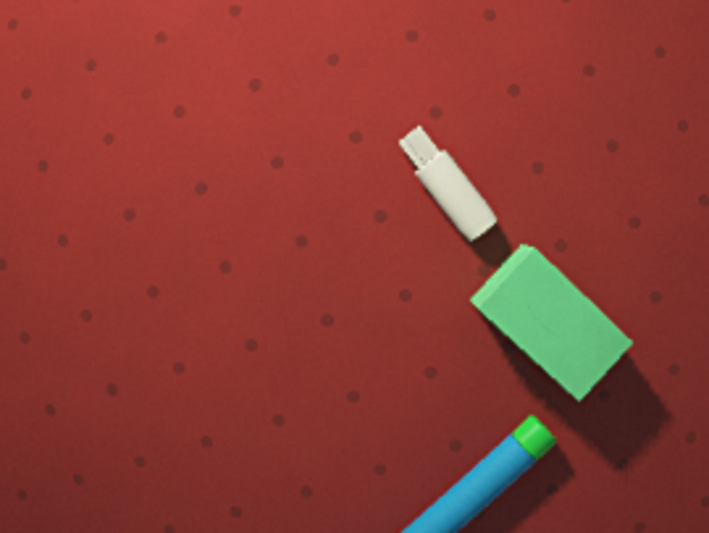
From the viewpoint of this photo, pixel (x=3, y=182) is 0.343 m away.
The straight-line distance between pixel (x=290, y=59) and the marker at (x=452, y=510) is 0.220 m.
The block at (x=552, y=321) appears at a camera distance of 0.301 m.
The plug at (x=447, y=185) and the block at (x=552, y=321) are 0.075 m apart.
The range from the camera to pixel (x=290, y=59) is 0.331 m.
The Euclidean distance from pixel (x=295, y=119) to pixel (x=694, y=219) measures 0.195 m.
